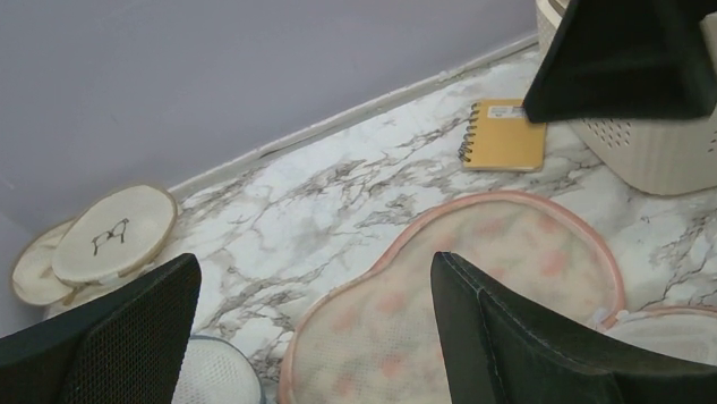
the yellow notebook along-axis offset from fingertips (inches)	11.8
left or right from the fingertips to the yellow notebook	right
